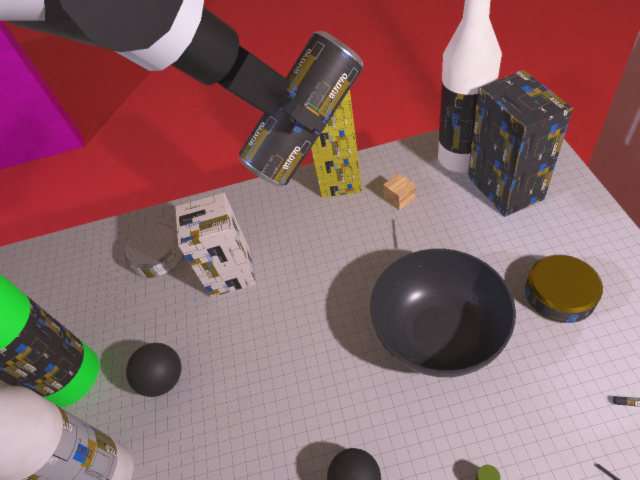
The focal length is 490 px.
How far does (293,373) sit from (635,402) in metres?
0.39

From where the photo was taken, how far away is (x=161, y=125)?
2.03m

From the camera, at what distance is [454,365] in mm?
585

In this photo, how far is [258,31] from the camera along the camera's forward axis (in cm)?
237.1

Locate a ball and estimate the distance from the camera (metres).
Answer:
(153,369), 0.589 metres

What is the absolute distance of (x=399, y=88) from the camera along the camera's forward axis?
1939 millimetres

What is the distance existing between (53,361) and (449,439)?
0.47m

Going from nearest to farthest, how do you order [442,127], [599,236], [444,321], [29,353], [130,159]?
[29,353], [444,321], [599,236], [442,127], [130,159]

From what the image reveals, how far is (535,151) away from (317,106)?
35.1cm

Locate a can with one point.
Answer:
(315, 91)

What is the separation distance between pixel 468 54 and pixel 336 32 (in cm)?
178.1

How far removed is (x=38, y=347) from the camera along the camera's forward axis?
0.56 m

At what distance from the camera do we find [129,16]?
0.27m

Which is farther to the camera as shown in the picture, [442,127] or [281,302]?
[442,127]

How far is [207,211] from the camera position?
2.094 feet

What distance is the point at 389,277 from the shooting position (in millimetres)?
629

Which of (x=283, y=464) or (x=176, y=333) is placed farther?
(x=176, y=333)

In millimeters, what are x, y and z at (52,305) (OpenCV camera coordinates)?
(-409, 100, 749)

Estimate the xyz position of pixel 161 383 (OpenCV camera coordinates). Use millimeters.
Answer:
(-192, 174, 593)
